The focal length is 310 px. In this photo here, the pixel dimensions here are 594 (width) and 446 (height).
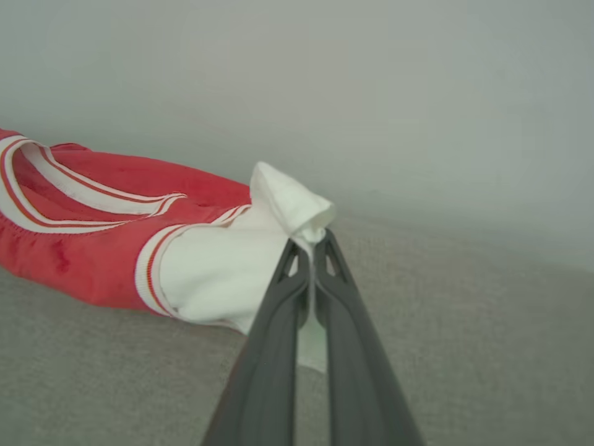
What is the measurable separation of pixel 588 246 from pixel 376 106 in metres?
0.377

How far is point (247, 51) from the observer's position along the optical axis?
1.111 feet

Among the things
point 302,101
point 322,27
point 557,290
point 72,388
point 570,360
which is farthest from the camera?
point 302,101

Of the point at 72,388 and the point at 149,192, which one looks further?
the point at 149,192

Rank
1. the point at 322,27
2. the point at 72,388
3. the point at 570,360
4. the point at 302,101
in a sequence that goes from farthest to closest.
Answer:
1. the point at 302,101
2. the point at 322,27
3. the point at 570,360
4. the point at 72,388

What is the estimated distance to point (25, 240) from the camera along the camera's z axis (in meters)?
0.224

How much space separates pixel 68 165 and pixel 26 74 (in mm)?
301

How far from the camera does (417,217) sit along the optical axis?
0.450 meters

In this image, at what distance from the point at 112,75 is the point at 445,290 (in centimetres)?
47.8

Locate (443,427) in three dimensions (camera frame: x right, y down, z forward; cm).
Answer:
(8.7, 12.1, 17.3)

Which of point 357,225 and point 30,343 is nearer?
point 30,343

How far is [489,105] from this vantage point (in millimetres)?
315

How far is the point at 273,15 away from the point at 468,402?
37.4cm

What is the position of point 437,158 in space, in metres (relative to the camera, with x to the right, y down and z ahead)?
(0.179, -0.082, 0.375)

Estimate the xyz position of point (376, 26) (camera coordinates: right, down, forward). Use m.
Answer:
(0.079, -0.195, 0.291)

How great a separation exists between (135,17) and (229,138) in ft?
0.565

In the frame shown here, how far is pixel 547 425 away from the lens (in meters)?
0.174

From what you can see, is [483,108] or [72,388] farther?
[483,108]

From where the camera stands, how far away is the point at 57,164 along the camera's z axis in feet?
0.877

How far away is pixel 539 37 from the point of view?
261 mm

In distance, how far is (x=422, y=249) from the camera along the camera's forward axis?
273mm

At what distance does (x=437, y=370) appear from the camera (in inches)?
7.68

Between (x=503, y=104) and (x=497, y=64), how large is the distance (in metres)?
0.045
